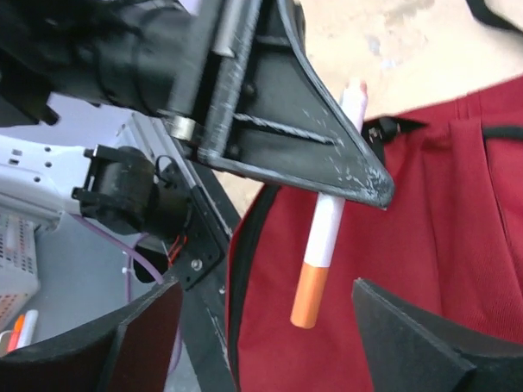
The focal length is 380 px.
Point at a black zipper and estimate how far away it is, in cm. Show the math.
Location: (255, 220)
Edge pixels: (228, 360), (262, 190)
Size in pixels = sqrt((262 - 228)**2 + (360 - 190)**2) = 173 px
Actual size ~ 14.5 cm
Depth = focal length * actual size / size in pixels = 380 * 14.5 / 173 = 31.8 cm
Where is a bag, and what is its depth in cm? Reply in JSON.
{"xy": [496, 245], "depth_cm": 19.4}
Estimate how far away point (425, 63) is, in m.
0.395
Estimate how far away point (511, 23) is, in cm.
35.6
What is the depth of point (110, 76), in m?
0.191
